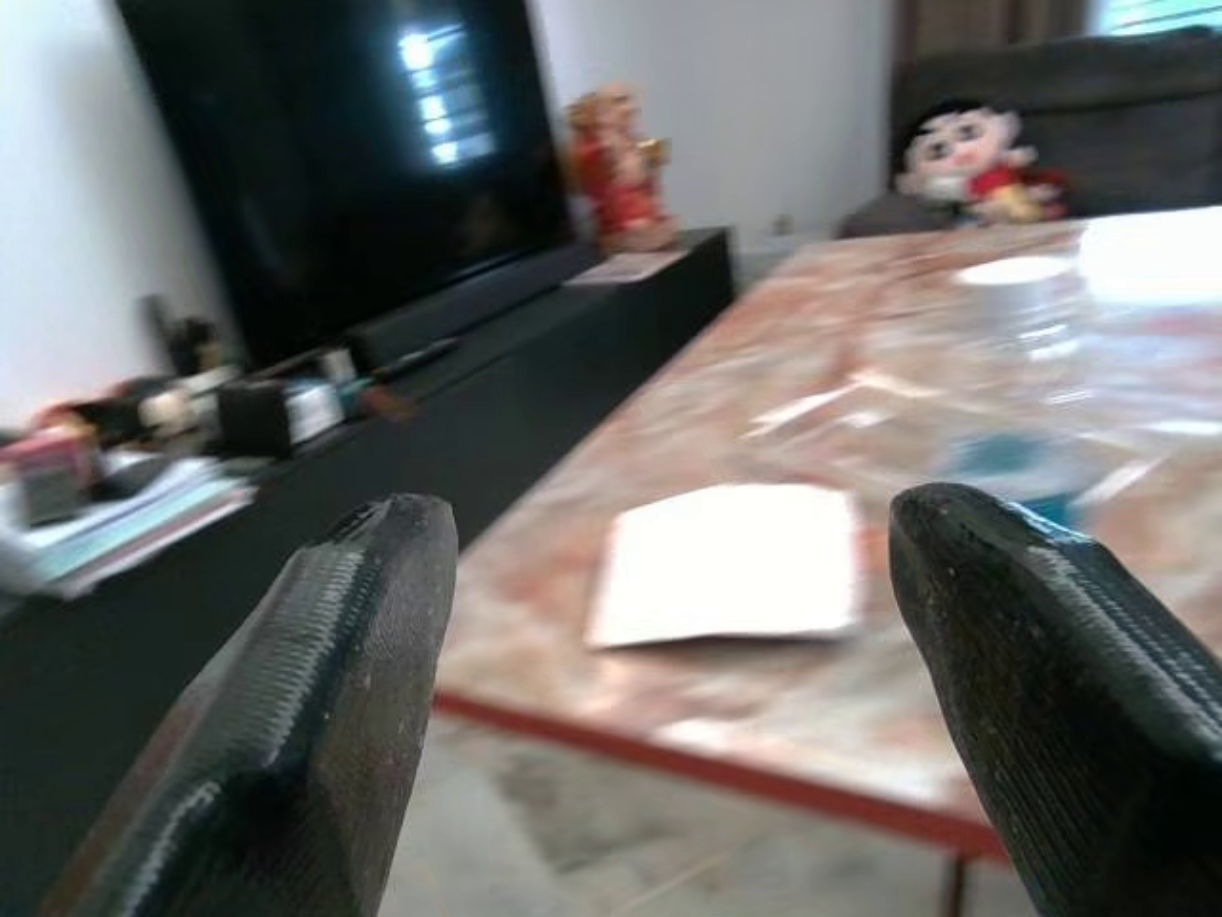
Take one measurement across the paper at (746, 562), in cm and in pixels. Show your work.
Real size: about 12.1 cm
Opposite edges: (601, 569), (860, 557)
Size in the image = sqrt((860 - 601)^2 + (569 - 557)^2) = 259 px
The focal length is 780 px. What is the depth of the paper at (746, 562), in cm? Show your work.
Distance = focal length * real size / size in the image = 780 * 12.1 / 259 = 36.4 cm
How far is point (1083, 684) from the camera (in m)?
0.062
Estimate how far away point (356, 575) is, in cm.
7.2
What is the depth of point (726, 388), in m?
0.594
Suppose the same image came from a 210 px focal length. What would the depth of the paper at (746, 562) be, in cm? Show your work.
Distance = focal length * real size / size in the image = 210 * 12.1 / 259 = 9.8 cm
